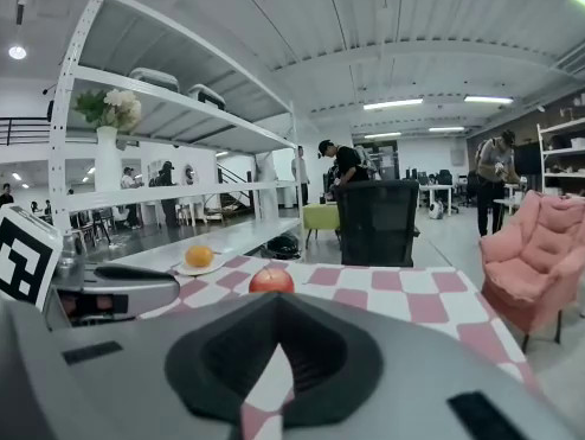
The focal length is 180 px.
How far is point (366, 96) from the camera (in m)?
3.380
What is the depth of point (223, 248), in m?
1.066
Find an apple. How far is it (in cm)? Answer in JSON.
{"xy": [272, 281], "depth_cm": 27.6}
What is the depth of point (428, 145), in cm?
415.2
